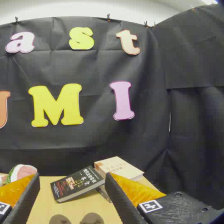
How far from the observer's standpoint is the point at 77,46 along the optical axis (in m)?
0.880

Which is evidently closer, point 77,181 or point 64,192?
point 64,192

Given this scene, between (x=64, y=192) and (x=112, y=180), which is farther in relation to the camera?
(x=64, y=192)

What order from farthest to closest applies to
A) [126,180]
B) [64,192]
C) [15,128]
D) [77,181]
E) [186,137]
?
[186,137]
[15,128]
[77,181]
[64,192]
[126,180]

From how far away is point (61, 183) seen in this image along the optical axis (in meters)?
0.562

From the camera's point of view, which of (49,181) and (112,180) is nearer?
(112,180)

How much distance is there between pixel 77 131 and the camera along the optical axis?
0.867 metres

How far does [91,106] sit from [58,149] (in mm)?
404

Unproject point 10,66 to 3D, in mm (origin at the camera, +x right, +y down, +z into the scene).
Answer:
(-701, -394, 714)

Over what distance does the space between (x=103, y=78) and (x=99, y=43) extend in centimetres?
35.0

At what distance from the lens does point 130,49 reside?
3.277ft

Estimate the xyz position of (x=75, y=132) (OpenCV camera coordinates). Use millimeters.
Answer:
(-242, 159, 862)

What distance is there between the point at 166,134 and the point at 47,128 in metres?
0.929

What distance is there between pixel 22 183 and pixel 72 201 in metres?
0.579

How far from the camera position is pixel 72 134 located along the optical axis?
85.6 centimetres

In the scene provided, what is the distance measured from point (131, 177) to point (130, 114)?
0.529m

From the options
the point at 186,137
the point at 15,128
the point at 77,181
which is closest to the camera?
the point at 77,181

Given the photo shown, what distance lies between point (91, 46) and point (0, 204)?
1.086 meters

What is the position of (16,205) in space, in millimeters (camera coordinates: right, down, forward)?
(-62, 81, 55)

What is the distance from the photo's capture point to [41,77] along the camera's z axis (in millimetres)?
790

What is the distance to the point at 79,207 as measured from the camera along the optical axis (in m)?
0.447

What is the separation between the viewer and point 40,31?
781 millimetres

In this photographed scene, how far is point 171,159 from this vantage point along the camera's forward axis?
0.994m
